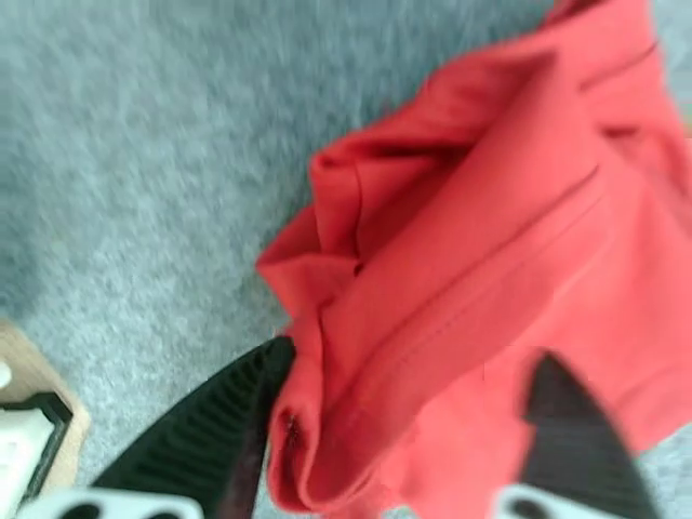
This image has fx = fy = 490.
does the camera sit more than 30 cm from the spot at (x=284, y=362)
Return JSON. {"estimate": false}
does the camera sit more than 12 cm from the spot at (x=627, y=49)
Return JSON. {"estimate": true}
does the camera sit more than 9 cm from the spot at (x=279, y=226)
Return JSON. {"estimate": true}
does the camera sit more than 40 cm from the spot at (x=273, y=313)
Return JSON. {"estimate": false}
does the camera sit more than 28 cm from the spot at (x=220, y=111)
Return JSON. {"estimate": false}
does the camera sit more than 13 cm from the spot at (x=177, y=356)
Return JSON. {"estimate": true}
